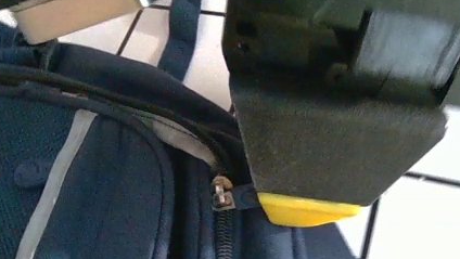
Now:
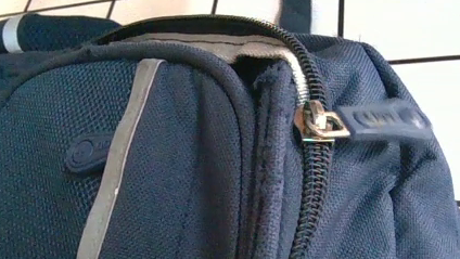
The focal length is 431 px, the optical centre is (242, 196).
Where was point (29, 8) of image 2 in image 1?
out of view
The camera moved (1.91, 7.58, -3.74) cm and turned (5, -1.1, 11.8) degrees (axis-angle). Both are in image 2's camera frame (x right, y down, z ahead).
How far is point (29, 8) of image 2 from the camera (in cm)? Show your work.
In image 1: out of view, so can't triangulate
Depth ≈ 41.4 cm
